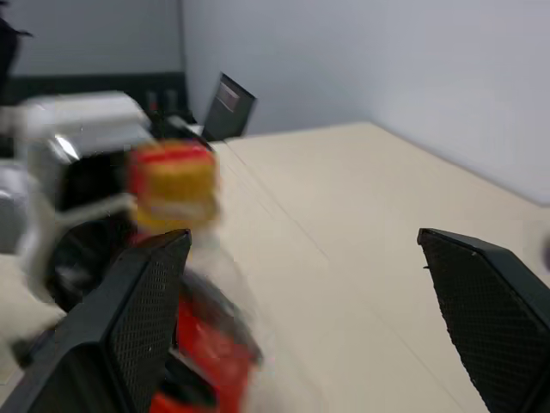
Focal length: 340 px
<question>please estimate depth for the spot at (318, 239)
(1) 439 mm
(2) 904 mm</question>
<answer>(1) 439 mm</answer>
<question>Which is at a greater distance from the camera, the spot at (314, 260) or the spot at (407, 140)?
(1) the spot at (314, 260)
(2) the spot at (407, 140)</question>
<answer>(2) the spot at (407, 140)</answer>
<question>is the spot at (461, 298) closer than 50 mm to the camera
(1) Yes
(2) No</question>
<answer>(2) No</answer>
